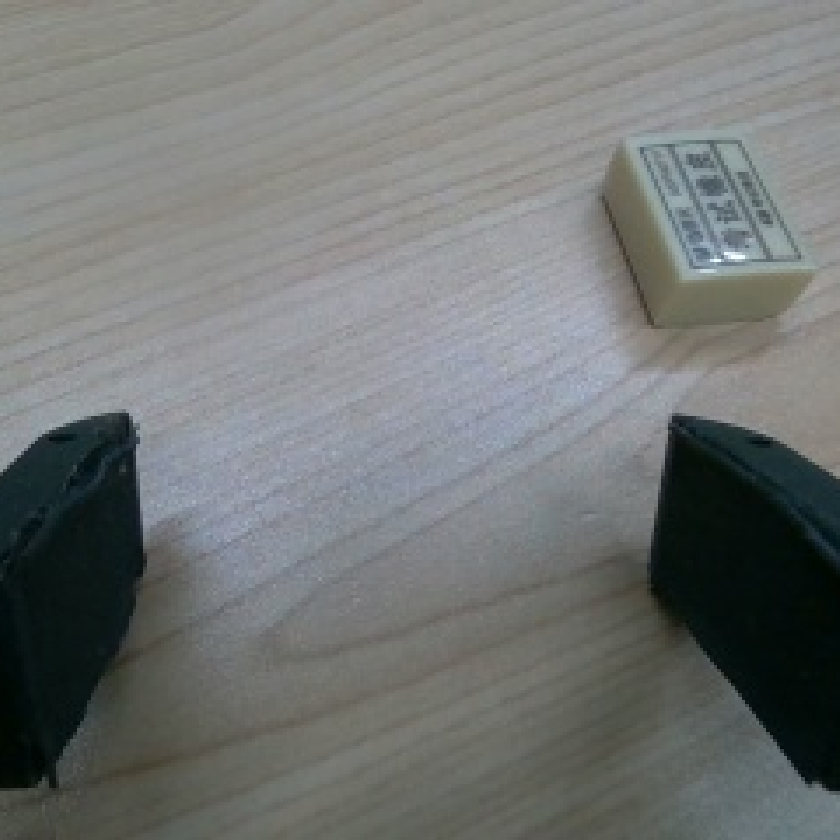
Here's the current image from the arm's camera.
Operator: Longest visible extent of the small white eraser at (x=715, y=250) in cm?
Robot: About 3.4 cm
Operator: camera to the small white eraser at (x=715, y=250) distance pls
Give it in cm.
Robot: About 11.7 cm
